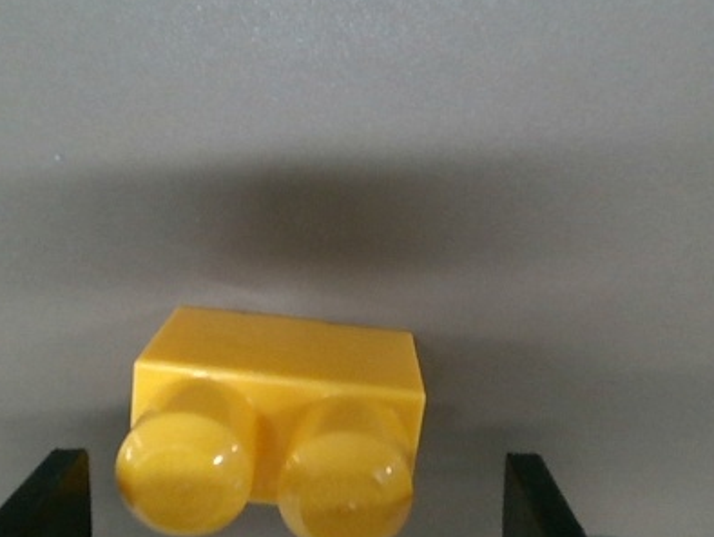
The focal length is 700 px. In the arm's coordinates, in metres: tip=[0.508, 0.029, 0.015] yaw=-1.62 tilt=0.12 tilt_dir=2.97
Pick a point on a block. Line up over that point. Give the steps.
Block: pixel (292, 412)
Going straight down, the gripper lands at: (300, 467)
Gap right in the picture ≈ 0.000 m
Gap up in the picture ≈ 0.021 m
Picture right, in the arm's axes = (cos(yaw), sin(yaw)) = (cos(-1.62), sin(-1.62)) = (-0.049, -0.999)
Picture up, in the arm's axes = (-sin(yaw), cos(yaw)) = (0.999, -0.049)
Move = gap right × picture right + gap up × picture up = 0.000 × (-0.049, -0.999) + 0.021 × (0.999, -0.049) = (0.021, -0.001) m
Target = tip + move = (0.508, 0.029) + (0.021, -0.001) = (0.529, 0.028) m
Length of the move = √(0.021² + (-0.001)²) = 0.021 m
Lined up to begin with (within 0.02 m)? 0.021 ≥ 0.02, so no
